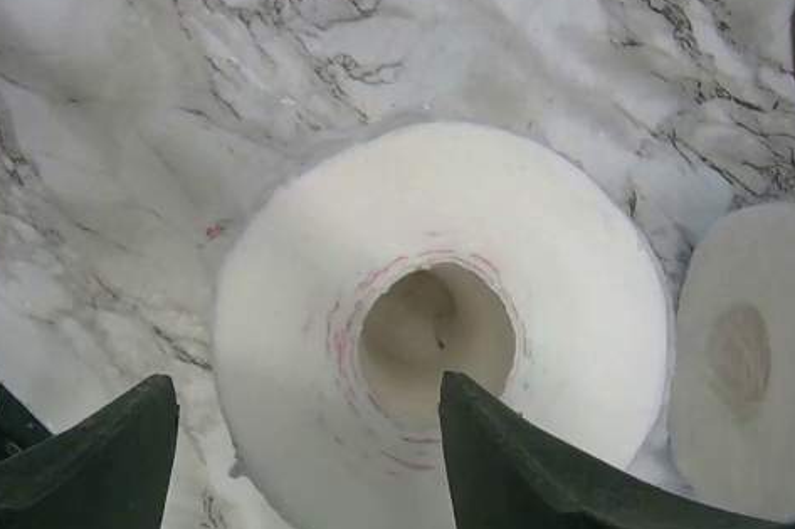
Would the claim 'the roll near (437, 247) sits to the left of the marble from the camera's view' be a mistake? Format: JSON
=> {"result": "yes"}
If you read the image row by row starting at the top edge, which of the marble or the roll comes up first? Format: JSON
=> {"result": "the marble"}
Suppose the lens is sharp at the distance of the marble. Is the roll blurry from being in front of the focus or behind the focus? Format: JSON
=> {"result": "in front of the focus"}
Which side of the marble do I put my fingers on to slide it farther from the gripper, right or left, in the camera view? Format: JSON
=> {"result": "right"}
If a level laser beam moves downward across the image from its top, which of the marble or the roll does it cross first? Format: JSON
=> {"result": "the marble"}
